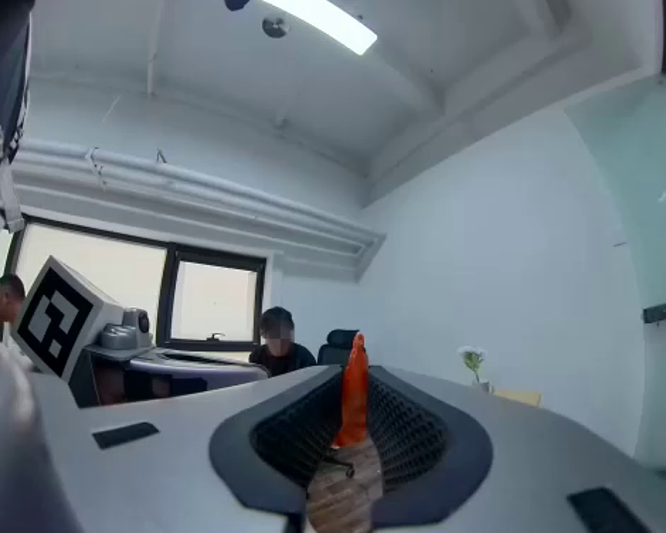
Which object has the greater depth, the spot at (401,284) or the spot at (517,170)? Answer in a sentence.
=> That would be the spot at (401,284).
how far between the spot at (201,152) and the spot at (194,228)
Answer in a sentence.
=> I get 0.78 m.
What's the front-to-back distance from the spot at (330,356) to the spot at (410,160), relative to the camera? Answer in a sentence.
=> The spot at (410,160) is 0.41 m farther back.
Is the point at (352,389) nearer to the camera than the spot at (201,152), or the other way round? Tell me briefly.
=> Should be the point at (352,389).
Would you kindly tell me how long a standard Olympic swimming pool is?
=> 50 metres
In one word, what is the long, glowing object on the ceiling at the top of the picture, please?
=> Light
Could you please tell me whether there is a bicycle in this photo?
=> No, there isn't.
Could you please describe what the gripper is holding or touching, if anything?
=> The gripper has an orange object between its two dark, textured fingers.
